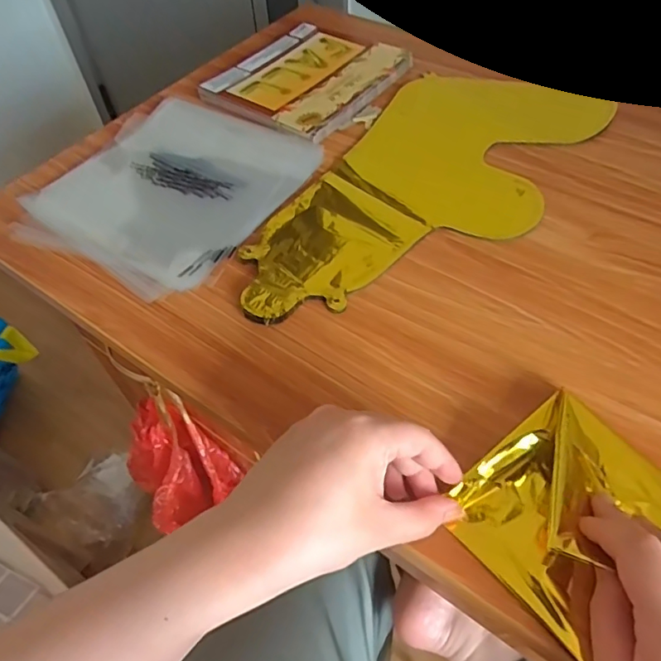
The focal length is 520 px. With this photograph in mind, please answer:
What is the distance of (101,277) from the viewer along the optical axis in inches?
16.76

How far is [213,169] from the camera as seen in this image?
50.0cm

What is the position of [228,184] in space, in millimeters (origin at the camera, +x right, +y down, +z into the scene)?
(-96, -138, 488)

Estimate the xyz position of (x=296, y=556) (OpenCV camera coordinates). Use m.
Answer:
(-0.017, 0.111, 0.256)

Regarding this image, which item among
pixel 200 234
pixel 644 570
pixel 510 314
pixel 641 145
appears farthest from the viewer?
pixel 641 145

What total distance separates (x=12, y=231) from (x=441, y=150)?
405 mm

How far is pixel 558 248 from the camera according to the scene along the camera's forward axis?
42.7 centimetres

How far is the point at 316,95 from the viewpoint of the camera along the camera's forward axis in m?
0.553

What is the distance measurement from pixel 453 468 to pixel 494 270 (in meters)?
0.187

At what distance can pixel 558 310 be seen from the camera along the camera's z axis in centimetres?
38.9

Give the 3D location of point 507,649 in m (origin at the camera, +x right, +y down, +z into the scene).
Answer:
(0.162, 0.293, 0.476)

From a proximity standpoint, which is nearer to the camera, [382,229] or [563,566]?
[563,566]

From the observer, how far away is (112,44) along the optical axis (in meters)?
1.436

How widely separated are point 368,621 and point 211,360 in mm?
318

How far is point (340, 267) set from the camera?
0.422 m

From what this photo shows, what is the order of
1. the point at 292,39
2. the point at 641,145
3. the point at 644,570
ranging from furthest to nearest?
the point at 292,39, the point at 641,145, the point at 644,570

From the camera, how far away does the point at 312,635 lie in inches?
17.92

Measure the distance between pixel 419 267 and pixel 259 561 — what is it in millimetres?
262

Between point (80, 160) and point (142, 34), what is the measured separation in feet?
3.774

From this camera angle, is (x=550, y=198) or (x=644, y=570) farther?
(x=550, y=198)

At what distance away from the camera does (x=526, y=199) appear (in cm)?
46.3

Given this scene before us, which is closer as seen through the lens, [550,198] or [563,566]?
[563,566]

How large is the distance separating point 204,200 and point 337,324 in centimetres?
18.5
